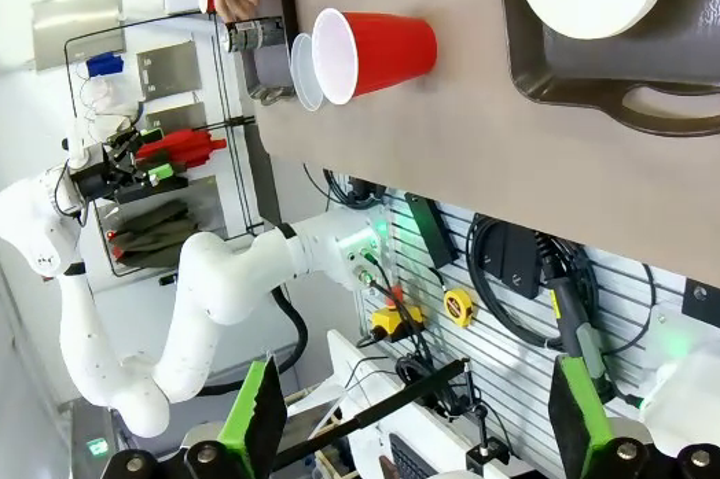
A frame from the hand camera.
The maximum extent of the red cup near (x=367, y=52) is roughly 12.8 cm.
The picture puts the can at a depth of 82.8 cm.
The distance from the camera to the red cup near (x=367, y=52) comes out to 44.1 cm.
